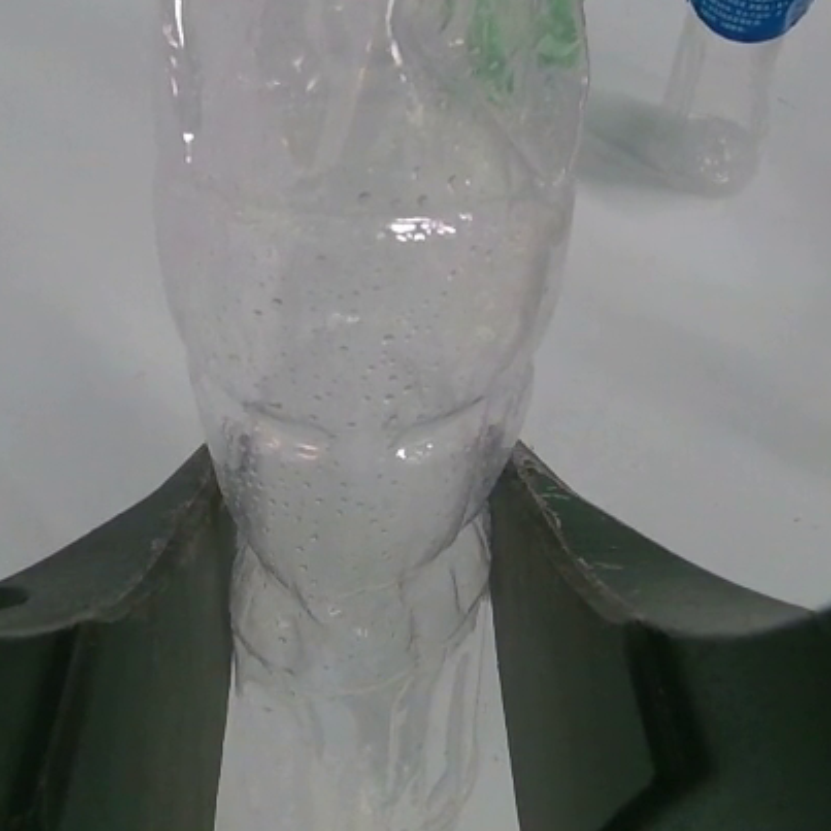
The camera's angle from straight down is 30°.
